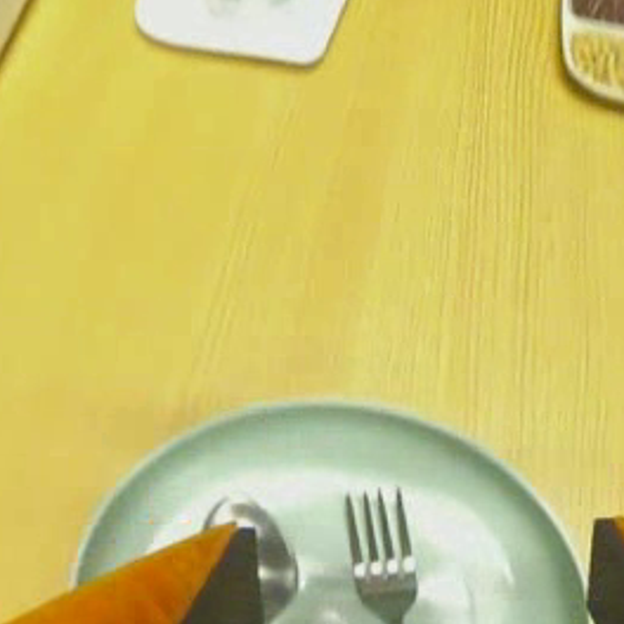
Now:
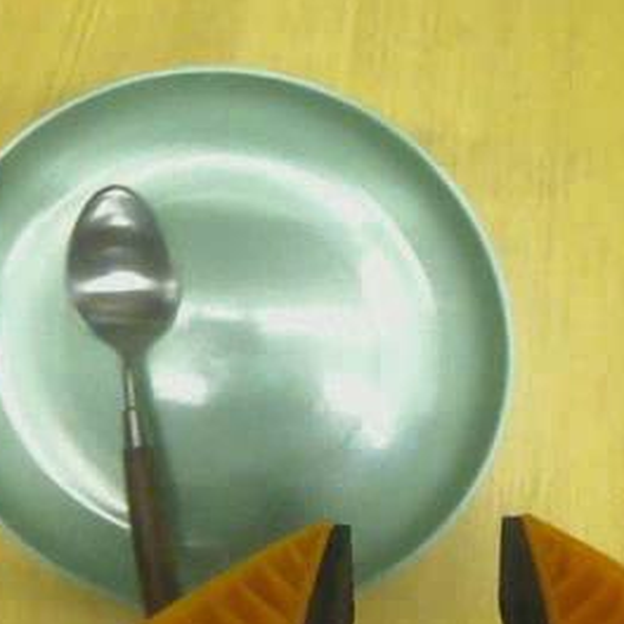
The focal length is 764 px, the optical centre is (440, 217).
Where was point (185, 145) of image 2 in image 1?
[302, 464]
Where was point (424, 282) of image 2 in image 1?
[509, 567]
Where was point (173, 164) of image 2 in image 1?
[292, 479]
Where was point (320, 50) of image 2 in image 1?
[422, 372]
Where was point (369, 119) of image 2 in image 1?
[465, 443]
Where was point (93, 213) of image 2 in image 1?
[221, 516]
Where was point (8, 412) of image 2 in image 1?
out of view
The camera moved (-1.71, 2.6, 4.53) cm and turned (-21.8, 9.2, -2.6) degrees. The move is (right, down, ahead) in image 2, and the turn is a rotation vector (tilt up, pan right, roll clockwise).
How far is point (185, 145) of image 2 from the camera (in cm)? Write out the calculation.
Same point in image 1: (302, 464)
Lens distortion: too large to triangulate
Depth ≈ 26.8 cm
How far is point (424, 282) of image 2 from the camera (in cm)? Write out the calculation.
Same point in image 1: (509, 567)
Lens distortion: too large to triangulate
Depth ≈ 28.1 cm
